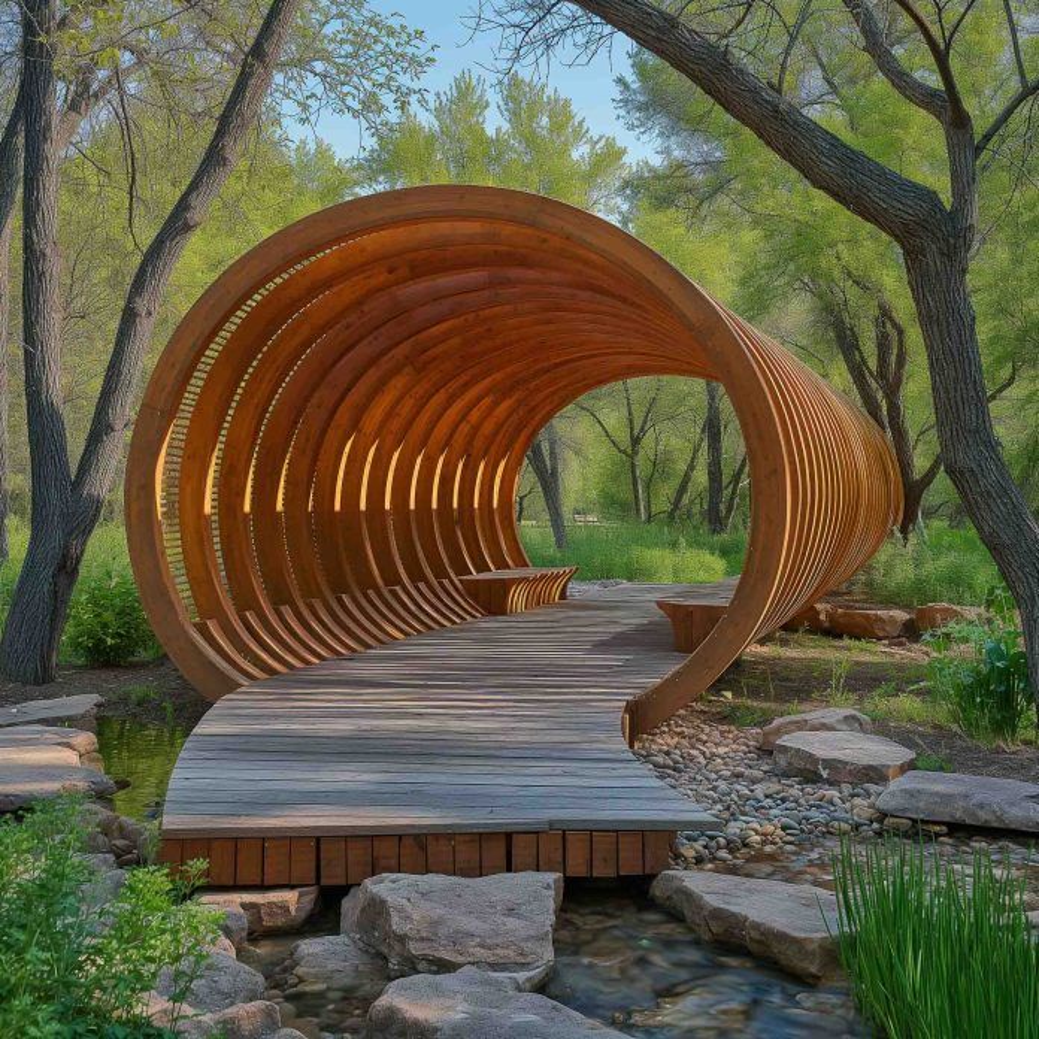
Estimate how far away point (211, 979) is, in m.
3.504
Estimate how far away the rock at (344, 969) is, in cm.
396.7
